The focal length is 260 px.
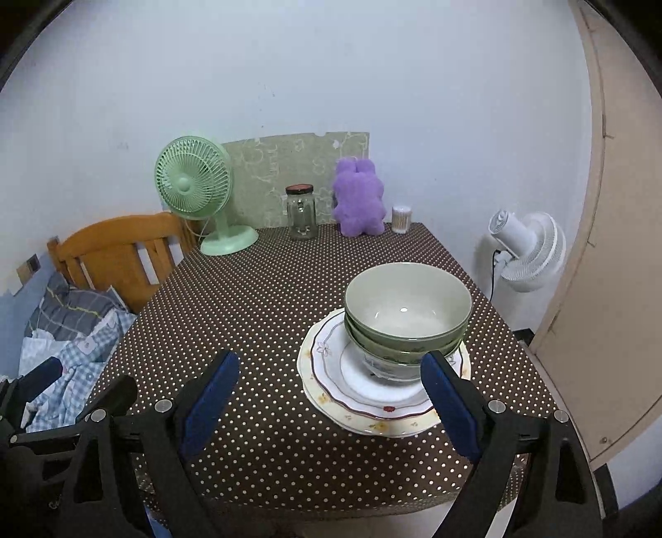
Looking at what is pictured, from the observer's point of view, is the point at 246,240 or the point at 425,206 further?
the point at 425,206

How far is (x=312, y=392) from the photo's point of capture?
249mm

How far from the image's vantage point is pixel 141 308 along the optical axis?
0.897 meters

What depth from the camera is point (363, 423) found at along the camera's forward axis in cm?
21.5

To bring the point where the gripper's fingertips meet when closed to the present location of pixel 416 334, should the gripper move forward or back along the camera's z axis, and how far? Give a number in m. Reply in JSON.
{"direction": "forward", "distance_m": 0.121}

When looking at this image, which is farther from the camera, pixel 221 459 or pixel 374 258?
pixel 374 258

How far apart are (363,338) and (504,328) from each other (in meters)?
0.309

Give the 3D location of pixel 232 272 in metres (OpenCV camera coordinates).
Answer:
(-0.217, -0.023, 0.549)

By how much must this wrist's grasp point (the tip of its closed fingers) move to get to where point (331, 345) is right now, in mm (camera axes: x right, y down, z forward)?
(2, 39, 175)

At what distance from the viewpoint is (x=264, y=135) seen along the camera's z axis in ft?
2.042

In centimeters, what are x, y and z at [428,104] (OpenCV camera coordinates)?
(29.2, -52.7, 57.3)

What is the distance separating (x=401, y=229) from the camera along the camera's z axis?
0.686 m

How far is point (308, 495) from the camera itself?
7.28 inches

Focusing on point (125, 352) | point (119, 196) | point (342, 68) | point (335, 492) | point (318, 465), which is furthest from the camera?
point (119, 196)

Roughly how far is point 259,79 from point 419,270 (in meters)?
0.672

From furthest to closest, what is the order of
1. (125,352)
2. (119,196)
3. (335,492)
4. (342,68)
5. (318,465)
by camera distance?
(119,196) → (342,68) → (125,352) → (318,465) → (335,492)

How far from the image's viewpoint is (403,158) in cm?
67.4

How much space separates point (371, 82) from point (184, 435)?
0.794 m

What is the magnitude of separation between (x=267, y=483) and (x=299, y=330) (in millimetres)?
234

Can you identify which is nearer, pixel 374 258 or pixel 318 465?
pixel 318 465

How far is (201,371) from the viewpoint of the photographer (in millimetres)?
320

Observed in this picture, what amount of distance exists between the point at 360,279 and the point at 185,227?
688 mm

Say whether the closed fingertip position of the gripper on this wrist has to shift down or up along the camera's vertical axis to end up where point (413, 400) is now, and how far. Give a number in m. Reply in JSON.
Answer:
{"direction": "down", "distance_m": 0.087}

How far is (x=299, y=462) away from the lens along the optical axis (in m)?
0.218

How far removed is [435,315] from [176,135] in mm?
827

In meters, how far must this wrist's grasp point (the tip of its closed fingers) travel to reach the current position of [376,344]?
0.088

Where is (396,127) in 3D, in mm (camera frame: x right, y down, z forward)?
(194, -449, 621)
